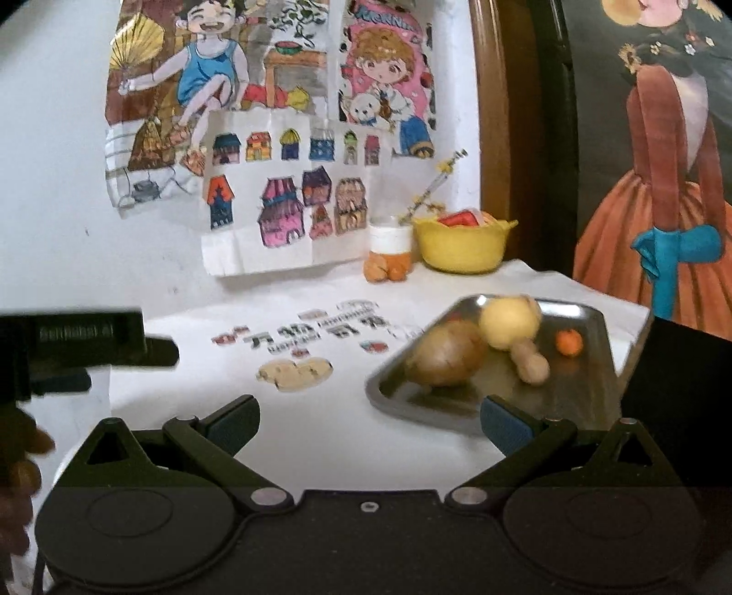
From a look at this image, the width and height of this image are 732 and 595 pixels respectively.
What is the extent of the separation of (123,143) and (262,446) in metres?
0.431

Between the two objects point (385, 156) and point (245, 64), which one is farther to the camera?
point (385, 156)

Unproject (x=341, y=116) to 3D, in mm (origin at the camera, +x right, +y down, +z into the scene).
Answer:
(-49, -349, 532)

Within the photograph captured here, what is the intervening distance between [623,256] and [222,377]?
0.876 metres

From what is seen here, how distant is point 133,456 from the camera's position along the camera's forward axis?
2.29 inches

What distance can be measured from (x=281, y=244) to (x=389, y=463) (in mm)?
413

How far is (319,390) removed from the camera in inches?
11.18

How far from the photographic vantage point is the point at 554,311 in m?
0.414

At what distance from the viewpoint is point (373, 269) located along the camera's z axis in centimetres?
57.7

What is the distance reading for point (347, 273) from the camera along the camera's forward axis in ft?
2.062

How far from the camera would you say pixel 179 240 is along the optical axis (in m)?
0.431

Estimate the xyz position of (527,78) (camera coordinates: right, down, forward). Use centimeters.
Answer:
(38.9, -57.7, 62.3)

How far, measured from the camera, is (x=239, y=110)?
0.425 meters

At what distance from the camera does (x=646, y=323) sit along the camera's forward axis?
395mm

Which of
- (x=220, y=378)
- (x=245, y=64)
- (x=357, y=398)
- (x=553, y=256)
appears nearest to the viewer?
(x=357, y=398)

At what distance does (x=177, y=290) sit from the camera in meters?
0.446

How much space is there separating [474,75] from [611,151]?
381mm

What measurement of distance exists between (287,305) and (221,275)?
0.364 ft

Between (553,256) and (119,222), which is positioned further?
(553,256)

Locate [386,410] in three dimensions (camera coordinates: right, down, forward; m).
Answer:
(0.012, 0.072, 0.243)

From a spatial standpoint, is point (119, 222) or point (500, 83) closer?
point (119, 222)

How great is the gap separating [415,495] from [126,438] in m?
0.069

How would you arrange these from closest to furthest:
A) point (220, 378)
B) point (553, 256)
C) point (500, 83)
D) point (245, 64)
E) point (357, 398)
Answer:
point (357, 398), point (220, 378), point (245, 64), point (500, 83), point (553, 256)
